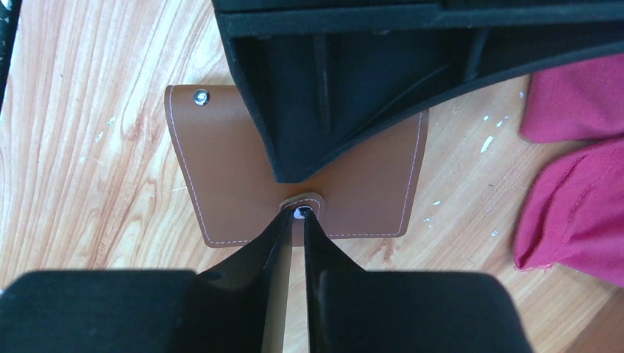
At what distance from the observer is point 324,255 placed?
8.9cm

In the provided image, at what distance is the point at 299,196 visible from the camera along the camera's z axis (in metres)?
0.145

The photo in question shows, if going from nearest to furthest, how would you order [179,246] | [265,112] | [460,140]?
[265,112], [460,140], [179,246]

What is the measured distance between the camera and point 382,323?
0.100 ft

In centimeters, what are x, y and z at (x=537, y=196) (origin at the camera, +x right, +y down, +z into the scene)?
(11.7, 1.1, 16.1)

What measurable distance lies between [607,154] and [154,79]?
215 mm

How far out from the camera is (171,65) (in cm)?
14.1

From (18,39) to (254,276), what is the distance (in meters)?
0.154

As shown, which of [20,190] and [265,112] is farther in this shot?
[20,190]

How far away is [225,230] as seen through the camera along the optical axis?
0.158 m

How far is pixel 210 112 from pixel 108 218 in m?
0.096

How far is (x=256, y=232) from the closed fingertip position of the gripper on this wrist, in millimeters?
25

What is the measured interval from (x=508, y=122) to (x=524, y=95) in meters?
0.014

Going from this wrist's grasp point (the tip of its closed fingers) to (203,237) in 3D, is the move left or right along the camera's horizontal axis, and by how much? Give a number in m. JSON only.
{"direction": "left", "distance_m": 0.048}

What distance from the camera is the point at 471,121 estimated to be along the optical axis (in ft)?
0.496

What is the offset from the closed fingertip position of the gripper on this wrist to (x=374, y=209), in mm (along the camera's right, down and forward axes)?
(37, -3, 2)

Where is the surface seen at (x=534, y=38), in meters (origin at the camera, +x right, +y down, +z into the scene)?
(0.054, -0.032, 0.075)

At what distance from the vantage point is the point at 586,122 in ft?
0.432

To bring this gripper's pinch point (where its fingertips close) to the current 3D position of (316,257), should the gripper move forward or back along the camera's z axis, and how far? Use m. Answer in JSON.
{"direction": "back", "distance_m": 0.062}

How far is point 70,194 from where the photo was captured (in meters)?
0.165

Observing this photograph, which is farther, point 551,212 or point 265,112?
point 551,212

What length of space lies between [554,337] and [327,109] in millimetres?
230

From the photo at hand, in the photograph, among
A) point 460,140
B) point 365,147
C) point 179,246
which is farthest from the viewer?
point 179,246

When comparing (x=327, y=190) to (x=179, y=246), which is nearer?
(x=327, y=190)

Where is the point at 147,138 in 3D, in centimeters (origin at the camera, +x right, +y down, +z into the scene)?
(-7.9, -1.8, 15.4)

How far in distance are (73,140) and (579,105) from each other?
0.229 m

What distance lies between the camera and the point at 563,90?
0.131 meters
